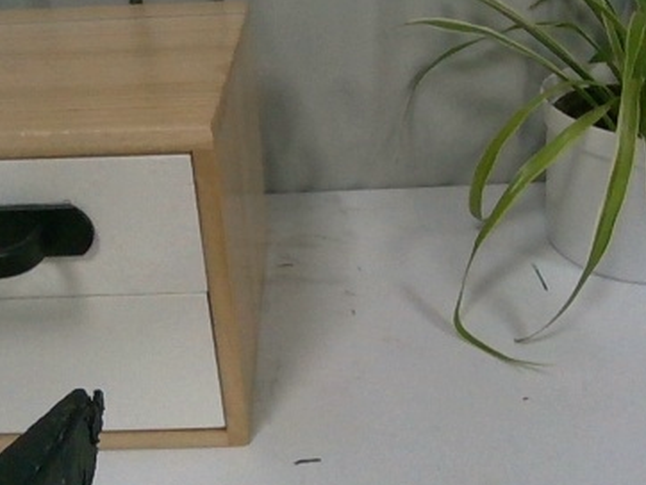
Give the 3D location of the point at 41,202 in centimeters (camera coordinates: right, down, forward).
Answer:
(-14.0, -2.0, 34.8)

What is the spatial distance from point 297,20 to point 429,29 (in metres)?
0.121

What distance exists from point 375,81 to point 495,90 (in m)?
0.118

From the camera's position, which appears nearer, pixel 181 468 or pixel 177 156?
pixel 177 156

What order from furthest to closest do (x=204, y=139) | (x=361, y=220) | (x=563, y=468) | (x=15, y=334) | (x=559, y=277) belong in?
(x=361, y=220) > (x=559, y=277) > (x=563, y=468) > (x=15, y=334) > (x=204, y=139)

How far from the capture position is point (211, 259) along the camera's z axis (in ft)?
1.220

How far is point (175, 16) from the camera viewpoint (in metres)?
0.530

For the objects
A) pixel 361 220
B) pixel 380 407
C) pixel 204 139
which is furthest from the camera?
pixel 361 220

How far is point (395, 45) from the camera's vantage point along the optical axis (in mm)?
655

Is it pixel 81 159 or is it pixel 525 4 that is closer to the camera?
pixel 81 159

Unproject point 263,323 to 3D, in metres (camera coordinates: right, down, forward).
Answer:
(-0.048, 0.064, 0.565)

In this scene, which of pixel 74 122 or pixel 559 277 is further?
pixel 559 277

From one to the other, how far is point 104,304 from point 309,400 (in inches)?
6.65

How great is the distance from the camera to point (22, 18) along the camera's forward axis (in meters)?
0.537

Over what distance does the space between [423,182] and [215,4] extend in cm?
29.9

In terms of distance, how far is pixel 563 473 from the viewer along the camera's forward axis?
1.428ft

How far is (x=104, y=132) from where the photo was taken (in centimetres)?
33.0

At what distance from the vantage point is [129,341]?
1.323 feet

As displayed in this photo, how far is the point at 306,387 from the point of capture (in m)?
0.501

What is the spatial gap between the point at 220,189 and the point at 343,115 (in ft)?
1.196

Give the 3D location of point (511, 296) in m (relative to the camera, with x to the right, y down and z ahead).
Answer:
(0.155, 0.045, 0.591)

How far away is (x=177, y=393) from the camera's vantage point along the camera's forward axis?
0.430 metres

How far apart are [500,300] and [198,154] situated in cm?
33.5
